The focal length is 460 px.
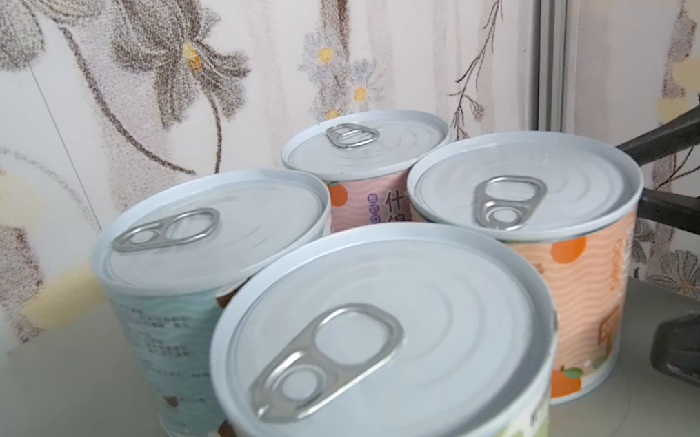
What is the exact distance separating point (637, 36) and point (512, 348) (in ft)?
2.117

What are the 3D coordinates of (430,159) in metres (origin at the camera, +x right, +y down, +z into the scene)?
(0.031, -0.021, 0.172)

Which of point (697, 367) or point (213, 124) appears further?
point (213, 124)

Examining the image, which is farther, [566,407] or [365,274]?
[566,407]

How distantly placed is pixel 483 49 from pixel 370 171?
18.98 inches

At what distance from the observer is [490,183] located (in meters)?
0.150

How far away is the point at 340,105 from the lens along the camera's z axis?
1.483ft

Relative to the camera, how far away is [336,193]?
0.174m

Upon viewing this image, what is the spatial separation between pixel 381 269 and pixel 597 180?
79 millimetres

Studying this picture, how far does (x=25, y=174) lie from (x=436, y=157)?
0.859ft

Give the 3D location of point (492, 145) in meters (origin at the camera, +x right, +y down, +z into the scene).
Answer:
(0.056, -0.026, 0.174)

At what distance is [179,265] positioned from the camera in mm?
138

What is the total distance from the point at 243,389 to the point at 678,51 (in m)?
0.667

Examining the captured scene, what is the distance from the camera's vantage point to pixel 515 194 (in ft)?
0.463

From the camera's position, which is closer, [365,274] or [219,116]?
[365,274]

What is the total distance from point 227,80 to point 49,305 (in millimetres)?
191

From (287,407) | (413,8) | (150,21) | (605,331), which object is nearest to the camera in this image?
(287,407)

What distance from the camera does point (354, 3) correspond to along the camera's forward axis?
0.436m

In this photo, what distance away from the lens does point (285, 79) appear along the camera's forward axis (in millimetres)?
404

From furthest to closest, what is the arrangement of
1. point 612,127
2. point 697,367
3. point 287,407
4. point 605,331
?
point 612,127, point 605,331, point 697,367, point 287,407

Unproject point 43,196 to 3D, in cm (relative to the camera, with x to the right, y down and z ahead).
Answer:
(-19.0, -1.3, 30.9)

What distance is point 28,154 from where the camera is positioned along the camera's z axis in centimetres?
29.9

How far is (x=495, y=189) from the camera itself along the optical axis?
0.480ft
